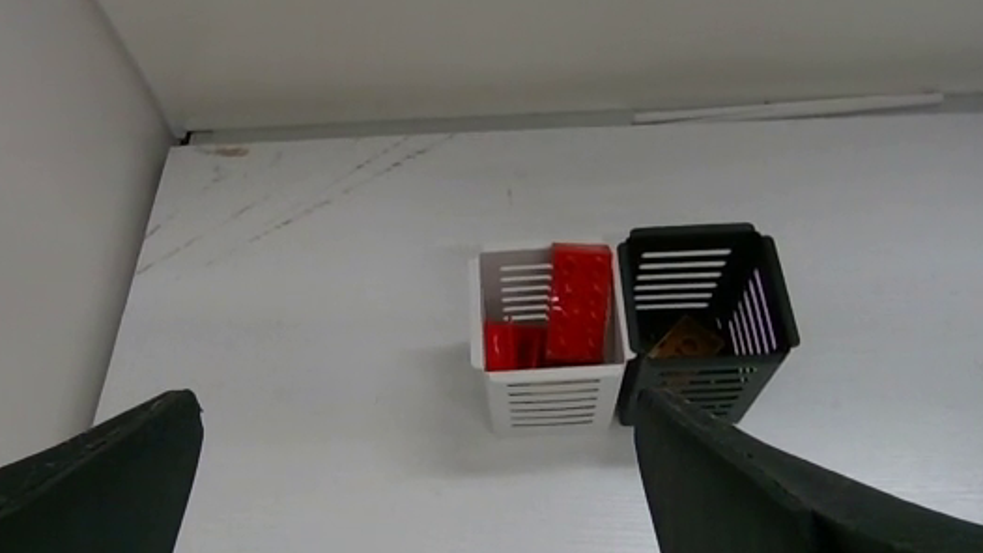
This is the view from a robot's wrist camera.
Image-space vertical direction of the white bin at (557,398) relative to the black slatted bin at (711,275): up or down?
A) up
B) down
B) down
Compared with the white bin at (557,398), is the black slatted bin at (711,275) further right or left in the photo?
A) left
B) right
B) right
